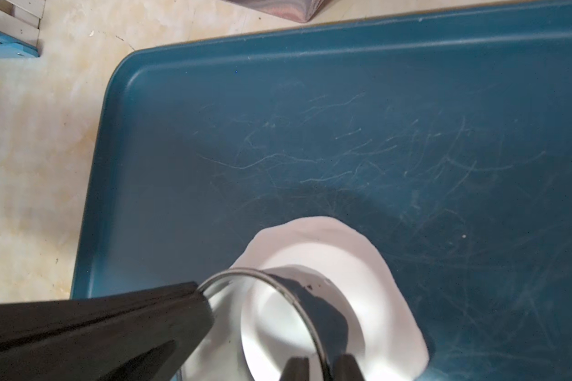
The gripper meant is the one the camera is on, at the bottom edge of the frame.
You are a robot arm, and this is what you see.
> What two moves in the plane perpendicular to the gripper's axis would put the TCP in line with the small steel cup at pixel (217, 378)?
left by 4.5 centimeters, then down by 3.8 centimeters
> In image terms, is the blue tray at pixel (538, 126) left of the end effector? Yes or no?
no
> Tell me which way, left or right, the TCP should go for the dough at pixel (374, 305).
right
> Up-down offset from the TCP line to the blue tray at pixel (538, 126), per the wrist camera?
up by 5.9 centimeters
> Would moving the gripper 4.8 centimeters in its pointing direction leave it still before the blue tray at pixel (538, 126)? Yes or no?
yes
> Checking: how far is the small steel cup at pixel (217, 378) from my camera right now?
about 13.7 centimeters
